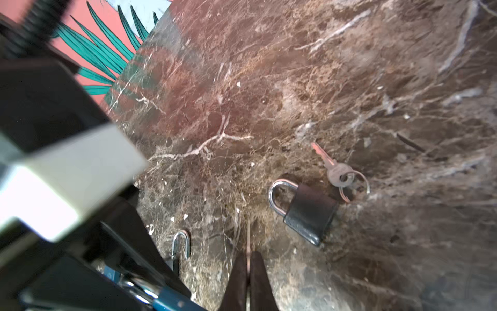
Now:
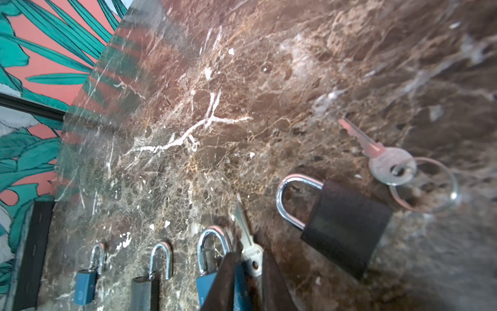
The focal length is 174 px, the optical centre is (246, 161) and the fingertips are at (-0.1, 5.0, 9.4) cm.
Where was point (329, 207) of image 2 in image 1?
[301, 201]
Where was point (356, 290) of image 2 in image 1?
[317, 255]
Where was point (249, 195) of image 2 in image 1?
[250, 194]
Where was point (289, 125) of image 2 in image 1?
[279, 144]
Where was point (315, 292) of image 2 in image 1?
[292, 258]
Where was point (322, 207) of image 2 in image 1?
[296, 201]
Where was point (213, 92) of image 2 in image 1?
[224, 115]
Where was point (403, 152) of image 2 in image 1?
[347, 166]
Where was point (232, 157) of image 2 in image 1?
[238, 165]
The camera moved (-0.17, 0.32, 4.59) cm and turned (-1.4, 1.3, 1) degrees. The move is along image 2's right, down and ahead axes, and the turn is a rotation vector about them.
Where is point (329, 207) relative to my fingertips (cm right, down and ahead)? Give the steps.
Same point in image 1: (301, 201)
Lens distortion: small
Without the rotation = (301, 201) rotated by (1.4, -1.3, -1) degrees = (297, 195)
Shift in x = 297 - 329 = -32 px
Pixels from centre = 297 - 246 = 51 px
Depth = (focal length · move right - pixels from centre · move ahead) / shift = (174 · (-0.17) - 51 · 4.59) / (-32) = (-29.58 - 234.09) / (-32) = -263.67 / (-32) = 8.2 cm
Right of the camera ≈ 4.0 cm
Down from the camera ≈ 2.0 cm
From the fingertips = (right, down, depth) - fingertips = (4.0, 2.0, 8.2) - (-0.1, 5.0, 9.4) = (4.1, -3.0, -1.2) cm
Between the fingers? no
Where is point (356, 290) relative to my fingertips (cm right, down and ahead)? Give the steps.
Same point in image 1: (317, 255)
Lens distortion: small
Without the rotation = (317, 255) rotated by (1.4, -1.3, -1) degrees = (313, 248)
Shift in x = 313 - 356 = -43 px
Pixels from centre = 313 - 246 = 67 px
Depth = (focal length · move right - pixels from centre · move ahead) / shift = (174 · (-0.17) - 67 · 4.59) / (-43) = (-29.58 - 307.53) / (-43) = -337.11 / (-43) = 7.8 cm
Right of the camera ≈ 5.0 cm
Down from the camera ≈ 5.5 cm
From the fingertips = (right, down, depth) - fingertips = (5.0, 5.5, 7.8) - (-0.1, 5.0, 9.4) = (5.1, 0.5, -1.6) cm
Between the fingers? no
